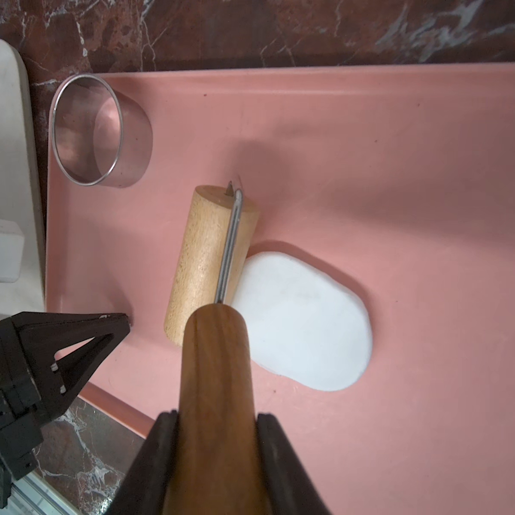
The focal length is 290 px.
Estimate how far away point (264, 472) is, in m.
0.067
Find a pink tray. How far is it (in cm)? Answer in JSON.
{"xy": [449, 183], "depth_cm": 14.7}
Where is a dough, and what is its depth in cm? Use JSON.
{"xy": [306, 317], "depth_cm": 18.3}
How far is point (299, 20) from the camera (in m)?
0.171
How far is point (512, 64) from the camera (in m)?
0.125
